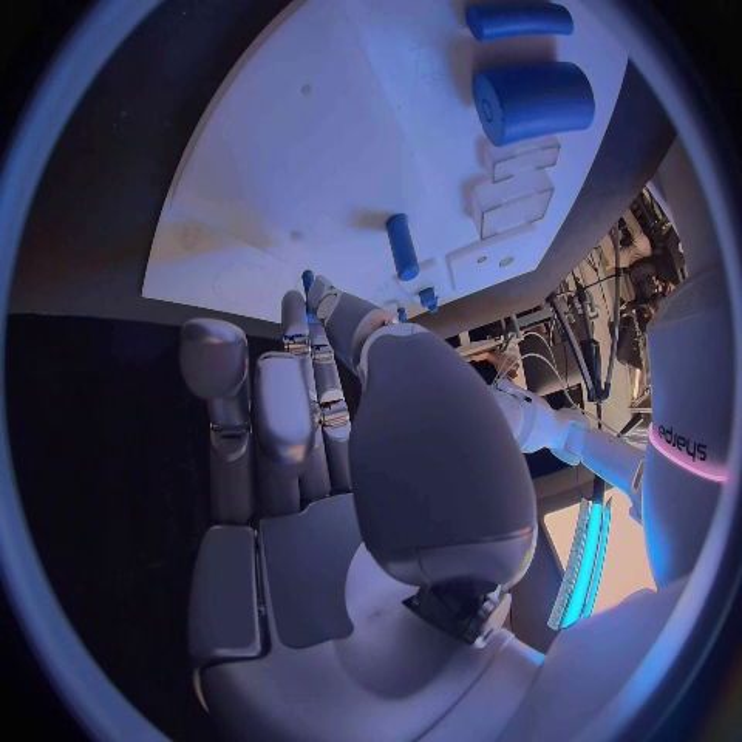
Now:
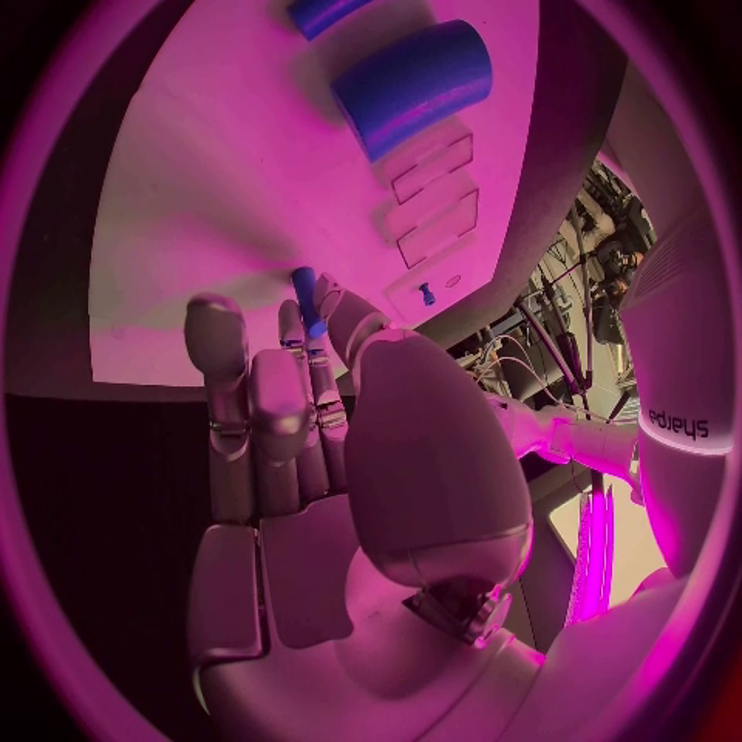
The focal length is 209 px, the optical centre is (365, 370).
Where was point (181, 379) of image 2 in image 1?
[242, 307]
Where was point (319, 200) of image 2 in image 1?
[431, 158]
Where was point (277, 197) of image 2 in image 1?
[400, 143]
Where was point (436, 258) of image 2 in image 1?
[500, 237]
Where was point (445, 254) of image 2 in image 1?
[508, 235]
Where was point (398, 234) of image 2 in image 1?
[484, 207]
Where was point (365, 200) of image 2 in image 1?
[464, 170]
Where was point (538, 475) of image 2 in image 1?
[540, 476]
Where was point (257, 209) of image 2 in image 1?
[379, 148]
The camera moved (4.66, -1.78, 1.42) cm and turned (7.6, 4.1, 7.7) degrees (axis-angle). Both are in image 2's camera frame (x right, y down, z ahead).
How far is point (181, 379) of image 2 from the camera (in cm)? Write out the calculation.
Match in image 1: (242, 307)
Lens distortion: too large to triangulate
Estimated depth ≈ 17.9 cm
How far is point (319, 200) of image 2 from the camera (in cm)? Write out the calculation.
Match in image 1: (431, 158)
Lens distortion: too large to triangulate
Estimated depth ≈ 10.4 cm
